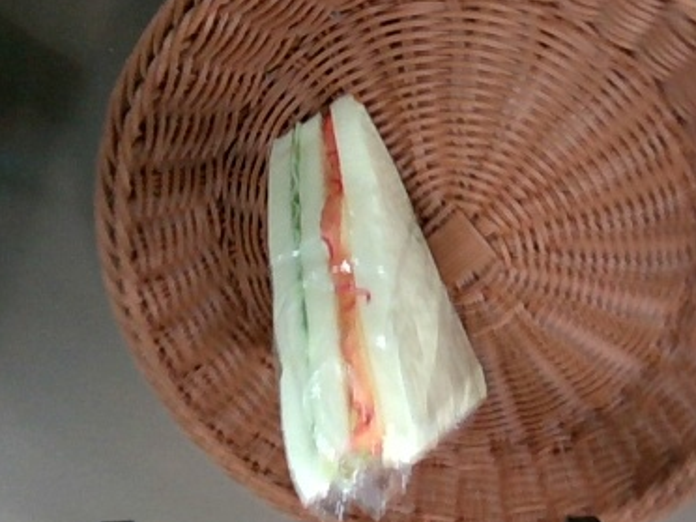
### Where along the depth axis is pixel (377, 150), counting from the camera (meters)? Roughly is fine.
Depth: 0.29 meters.

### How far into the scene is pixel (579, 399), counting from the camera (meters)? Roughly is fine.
Depth: 0.34 meters.

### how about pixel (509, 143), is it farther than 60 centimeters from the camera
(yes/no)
no

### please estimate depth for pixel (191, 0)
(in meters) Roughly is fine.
0.27 meters.

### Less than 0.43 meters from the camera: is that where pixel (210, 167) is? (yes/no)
yes

